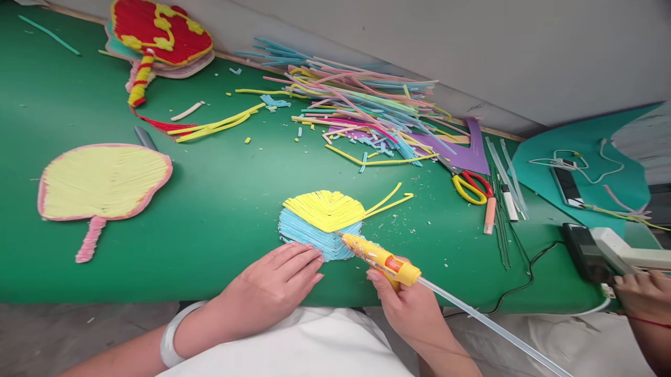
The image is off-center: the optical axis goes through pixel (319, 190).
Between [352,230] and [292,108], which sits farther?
[292,108]

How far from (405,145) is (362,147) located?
10.2 cm

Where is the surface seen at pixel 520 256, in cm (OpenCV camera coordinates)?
(43.8, 19.2, 35.9)

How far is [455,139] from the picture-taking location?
1.472 feet

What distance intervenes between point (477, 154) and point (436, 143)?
0.453ft

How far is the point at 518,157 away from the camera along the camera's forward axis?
49.8cm

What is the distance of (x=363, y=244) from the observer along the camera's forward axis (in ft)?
0.719

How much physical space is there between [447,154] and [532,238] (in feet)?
1.071

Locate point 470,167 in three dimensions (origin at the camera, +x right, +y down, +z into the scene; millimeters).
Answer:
(386, -80, 423)

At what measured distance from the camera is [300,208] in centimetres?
26.7

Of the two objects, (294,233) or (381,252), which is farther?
(294,233)

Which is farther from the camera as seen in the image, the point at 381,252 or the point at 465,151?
the point at 465,151

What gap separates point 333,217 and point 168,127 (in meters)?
0.339

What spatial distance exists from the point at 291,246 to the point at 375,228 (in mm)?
153

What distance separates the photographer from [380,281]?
0.200m

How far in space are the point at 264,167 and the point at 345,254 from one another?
0.237 m

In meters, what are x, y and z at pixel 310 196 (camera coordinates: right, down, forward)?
(-0.016, 0.013, 0.279)

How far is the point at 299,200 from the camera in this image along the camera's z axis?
0.271 m

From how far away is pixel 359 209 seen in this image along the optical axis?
290 millimetres

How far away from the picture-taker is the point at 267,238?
24.5cm

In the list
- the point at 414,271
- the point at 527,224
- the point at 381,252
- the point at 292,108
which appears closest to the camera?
the point at 414,271

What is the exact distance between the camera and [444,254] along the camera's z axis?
1.020ft

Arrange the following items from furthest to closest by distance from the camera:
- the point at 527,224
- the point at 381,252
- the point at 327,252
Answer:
the point at 527,224 → the point at 327,252 → the point at 381,252
